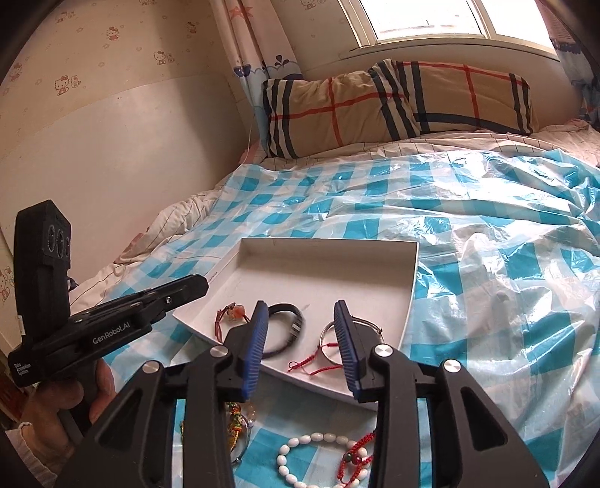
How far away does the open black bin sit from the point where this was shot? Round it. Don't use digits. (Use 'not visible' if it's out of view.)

not visible

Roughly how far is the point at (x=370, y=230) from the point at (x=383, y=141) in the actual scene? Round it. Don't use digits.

fifty-six centimetres

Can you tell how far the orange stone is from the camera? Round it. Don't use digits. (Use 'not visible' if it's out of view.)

twenty-eight centimetres

